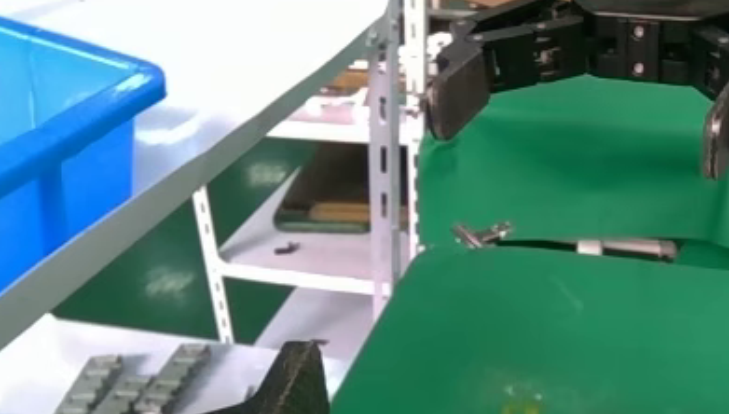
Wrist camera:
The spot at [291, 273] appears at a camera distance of 172.9 cm.
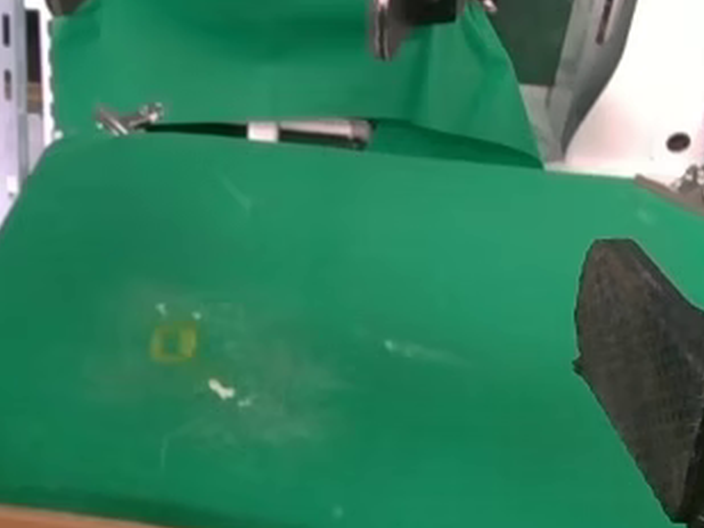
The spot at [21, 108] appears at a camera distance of 78.0 cm.
